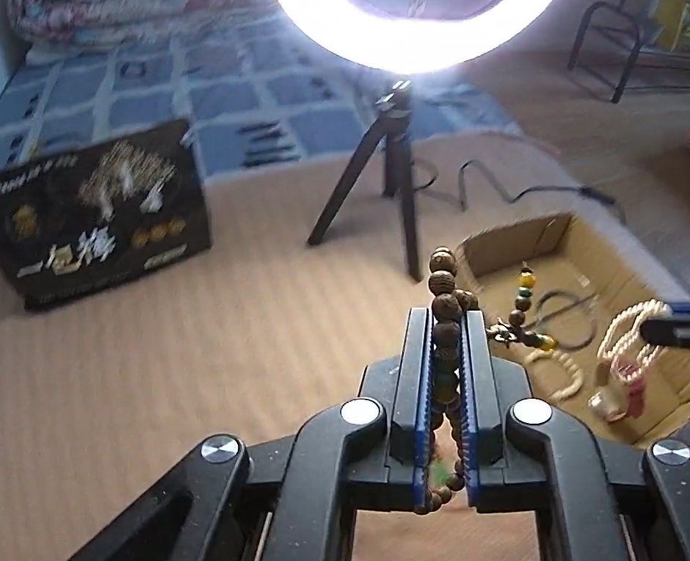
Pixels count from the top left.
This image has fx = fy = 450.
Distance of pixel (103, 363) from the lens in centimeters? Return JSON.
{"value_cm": 38.5}
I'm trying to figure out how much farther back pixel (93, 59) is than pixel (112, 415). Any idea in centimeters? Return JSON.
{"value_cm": 46.3}
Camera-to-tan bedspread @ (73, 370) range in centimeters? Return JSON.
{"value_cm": 37.6}
